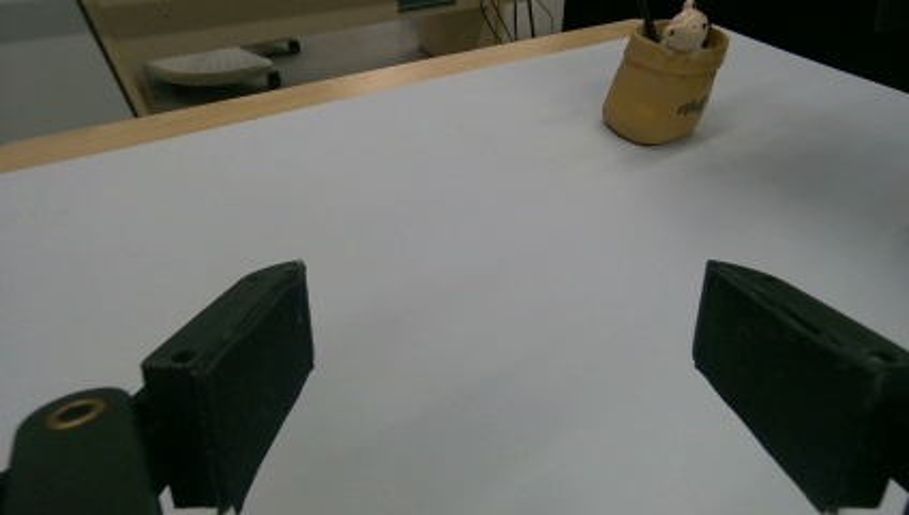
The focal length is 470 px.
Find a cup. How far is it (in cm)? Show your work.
Pixel: (657, 97)
Edges: (621, 63), (709, 99)
Apparent size = sqrt((709 - 621)**2 + (99 - 63)**2) = 95 px
Physical size ~ 7.5 cm
Distance from the camera = focal length * physical size / apparent size = 470 * 7.5 / 95 = 37.1 cm
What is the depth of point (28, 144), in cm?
39.8
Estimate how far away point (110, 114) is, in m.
1.205
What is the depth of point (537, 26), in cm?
180.7
